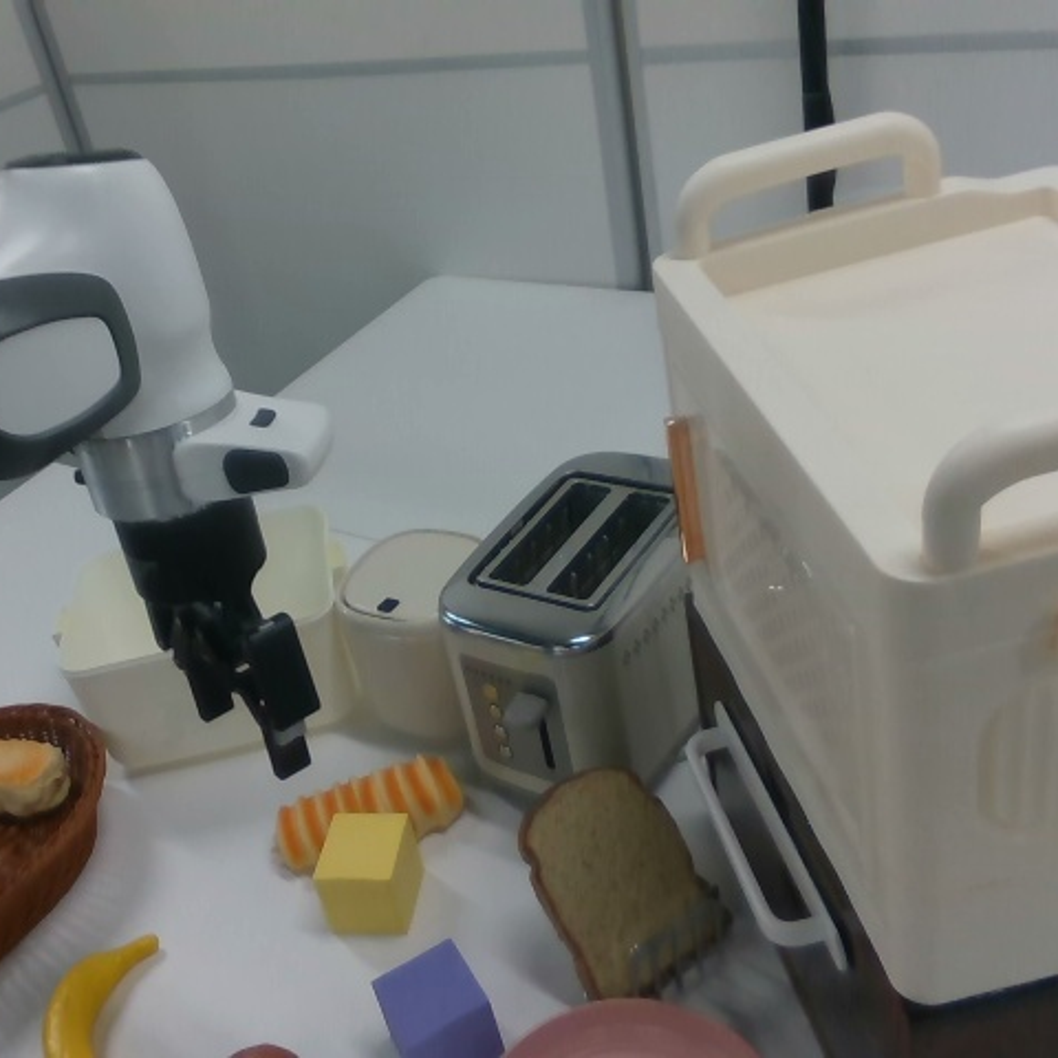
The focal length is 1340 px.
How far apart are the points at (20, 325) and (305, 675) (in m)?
0.239
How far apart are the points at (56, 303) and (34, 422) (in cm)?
5.4
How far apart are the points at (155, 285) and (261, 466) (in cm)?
10.1
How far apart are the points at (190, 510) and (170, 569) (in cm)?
3.3
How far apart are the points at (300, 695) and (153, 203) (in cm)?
26.5
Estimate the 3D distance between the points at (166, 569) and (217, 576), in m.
0.026
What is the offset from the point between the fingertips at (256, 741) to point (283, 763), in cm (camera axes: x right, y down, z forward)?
1.9, 0.5, -4.7
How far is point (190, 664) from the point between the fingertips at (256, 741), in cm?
6.1
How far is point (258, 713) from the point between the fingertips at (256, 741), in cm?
7.1
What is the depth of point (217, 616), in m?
0.714
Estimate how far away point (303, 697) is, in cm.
71.4
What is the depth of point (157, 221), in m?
0.631
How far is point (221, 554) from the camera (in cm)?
69.7
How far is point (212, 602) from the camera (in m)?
0.705
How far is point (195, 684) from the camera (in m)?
0.805
